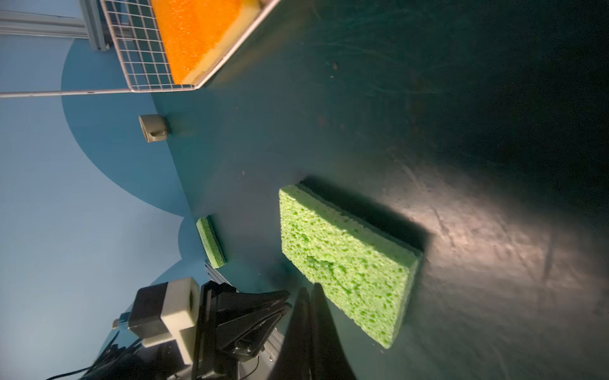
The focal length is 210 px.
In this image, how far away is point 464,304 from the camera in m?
0.118

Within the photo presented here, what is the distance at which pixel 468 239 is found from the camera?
0.107 meters

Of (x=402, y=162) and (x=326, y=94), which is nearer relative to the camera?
(x=402, y=162)

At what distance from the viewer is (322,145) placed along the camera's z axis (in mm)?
165

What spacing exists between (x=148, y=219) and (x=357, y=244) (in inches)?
29.51

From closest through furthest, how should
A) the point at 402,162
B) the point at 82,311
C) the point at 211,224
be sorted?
the point at 402,162 → the point at 211,224 → the point at 82,311

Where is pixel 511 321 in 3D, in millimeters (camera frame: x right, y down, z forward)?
(100, 68, 104)

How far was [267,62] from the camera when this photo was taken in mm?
188

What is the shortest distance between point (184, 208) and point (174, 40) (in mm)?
596

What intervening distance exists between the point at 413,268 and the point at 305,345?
7.9 cm

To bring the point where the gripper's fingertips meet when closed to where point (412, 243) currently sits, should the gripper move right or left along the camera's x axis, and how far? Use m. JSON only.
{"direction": "right", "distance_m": 0.066}

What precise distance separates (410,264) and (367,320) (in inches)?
2.35

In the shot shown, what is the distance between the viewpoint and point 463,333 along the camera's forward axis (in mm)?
124

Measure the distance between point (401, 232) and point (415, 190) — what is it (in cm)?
2.9

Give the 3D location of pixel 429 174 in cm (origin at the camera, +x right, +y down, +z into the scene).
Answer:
(6.5, 0.0, 11.3)

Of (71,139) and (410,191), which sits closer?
(410,191)

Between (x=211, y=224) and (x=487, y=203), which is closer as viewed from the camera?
(x=487, y=203)

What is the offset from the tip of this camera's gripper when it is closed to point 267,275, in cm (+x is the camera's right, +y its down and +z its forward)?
(-5.9, 9.7, 23.5)

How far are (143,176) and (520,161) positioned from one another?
82.1 centimetres

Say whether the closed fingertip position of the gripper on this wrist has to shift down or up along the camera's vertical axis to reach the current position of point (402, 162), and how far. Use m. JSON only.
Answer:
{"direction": "up", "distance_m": 0.056}

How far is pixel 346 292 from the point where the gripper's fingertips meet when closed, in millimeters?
75

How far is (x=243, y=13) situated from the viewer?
149 mm

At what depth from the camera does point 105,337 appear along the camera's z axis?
59.3 cm

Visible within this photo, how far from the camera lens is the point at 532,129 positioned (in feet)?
0.265

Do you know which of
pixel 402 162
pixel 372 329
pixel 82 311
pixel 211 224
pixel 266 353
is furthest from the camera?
pixel 82 311

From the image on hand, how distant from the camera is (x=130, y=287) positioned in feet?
2.067

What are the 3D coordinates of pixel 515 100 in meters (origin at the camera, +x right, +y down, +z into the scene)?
(0.080, -0.026, 0.082)
